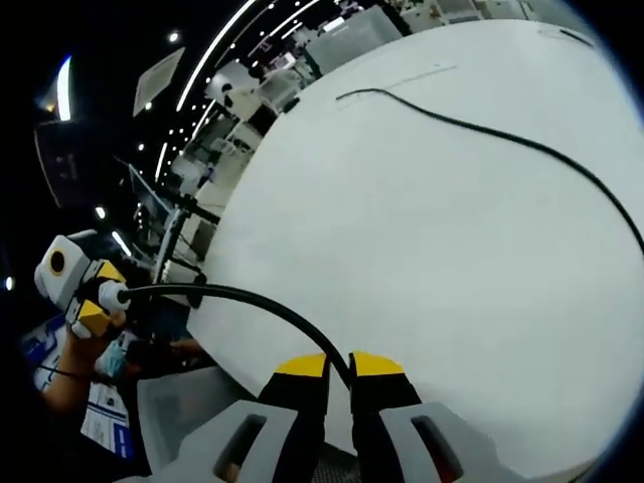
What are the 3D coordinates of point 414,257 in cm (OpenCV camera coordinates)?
(7.0, 0.5, 17.2)

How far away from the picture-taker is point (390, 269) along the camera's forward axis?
0.599 ft

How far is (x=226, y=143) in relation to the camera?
376.1cm

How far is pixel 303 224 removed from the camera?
301mm

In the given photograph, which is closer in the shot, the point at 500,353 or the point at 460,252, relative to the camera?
the point at 500,353

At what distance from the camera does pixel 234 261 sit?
0.41 m

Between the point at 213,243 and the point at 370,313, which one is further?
the point at 213,243

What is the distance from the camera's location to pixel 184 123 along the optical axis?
162.61 inches

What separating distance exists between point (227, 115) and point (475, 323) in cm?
651.4

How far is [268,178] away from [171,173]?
5914mm

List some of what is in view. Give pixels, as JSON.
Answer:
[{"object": "cable", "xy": [264, 304]}, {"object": "gland", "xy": [113, 295]}]

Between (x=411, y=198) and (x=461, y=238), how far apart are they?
0.230 ft

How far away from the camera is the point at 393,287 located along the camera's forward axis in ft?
0.57

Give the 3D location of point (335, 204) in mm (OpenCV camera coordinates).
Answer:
(5, -60, 273)

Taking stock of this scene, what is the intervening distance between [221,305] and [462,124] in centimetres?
49.5

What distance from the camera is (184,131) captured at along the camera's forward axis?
4.26m

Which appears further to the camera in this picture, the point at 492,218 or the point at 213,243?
the point at 213,243

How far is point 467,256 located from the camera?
141 millimetres
